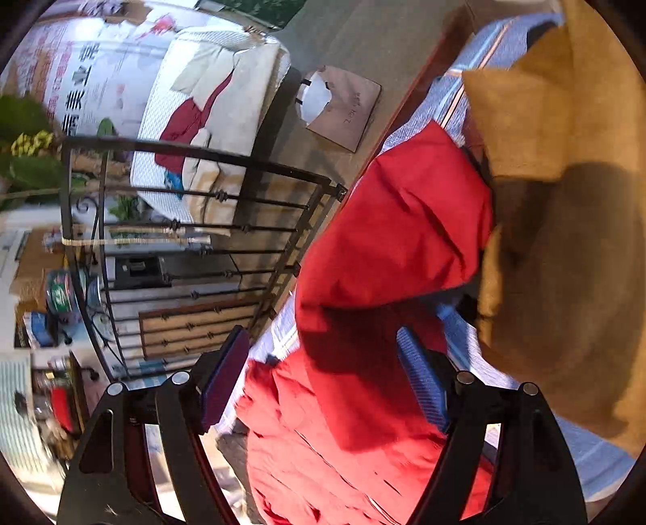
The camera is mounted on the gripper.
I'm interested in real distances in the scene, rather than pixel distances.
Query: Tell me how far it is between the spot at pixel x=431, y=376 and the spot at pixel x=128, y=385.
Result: approx. 1.665 metres
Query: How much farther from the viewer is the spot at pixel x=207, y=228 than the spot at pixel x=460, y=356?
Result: approx. 0.969 metres
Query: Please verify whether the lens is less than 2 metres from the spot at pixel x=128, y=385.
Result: yes
